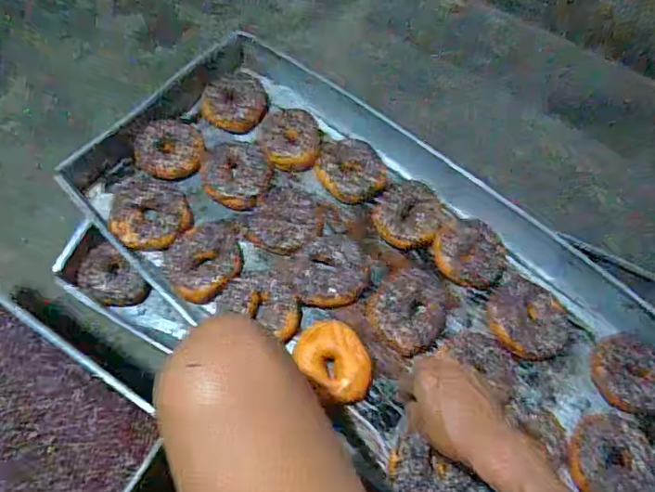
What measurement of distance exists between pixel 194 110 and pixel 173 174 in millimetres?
115

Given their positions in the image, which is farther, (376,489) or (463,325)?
(463,325)

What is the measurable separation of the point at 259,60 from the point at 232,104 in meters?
0.119

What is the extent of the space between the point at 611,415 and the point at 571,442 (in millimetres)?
61

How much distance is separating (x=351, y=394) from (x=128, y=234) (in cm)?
36.2

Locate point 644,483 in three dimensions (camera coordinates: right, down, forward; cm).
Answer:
(35.4, 26.5, 58.8)

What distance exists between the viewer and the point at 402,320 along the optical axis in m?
0.651

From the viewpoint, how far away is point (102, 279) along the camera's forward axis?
0.739 meters

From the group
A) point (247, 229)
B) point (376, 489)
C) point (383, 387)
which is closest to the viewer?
point (376, 489)

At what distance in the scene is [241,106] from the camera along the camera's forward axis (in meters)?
0.803

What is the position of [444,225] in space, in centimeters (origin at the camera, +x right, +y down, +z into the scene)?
(16.0, -2.8, 71.7)

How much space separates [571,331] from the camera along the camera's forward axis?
27.12 inches

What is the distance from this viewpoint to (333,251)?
0.704 metres

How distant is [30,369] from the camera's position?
431mm

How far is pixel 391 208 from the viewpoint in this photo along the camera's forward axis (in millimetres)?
735

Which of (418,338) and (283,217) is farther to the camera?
(283,217)

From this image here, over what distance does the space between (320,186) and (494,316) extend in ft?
0.961

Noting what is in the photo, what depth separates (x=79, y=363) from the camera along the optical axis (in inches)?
16.98

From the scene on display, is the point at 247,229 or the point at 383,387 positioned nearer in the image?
the point at 383,387

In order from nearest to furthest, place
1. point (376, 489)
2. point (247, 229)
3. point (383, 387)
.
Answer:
point (376, 489) → point (383, 387) → point (247, 229)

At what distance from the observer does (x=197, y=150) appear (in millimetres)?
768

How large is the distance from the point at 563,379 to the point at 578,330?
67 millimetres

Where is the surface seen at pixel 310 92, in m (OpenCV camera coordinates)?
(-0.029, -0.258, 0.885)
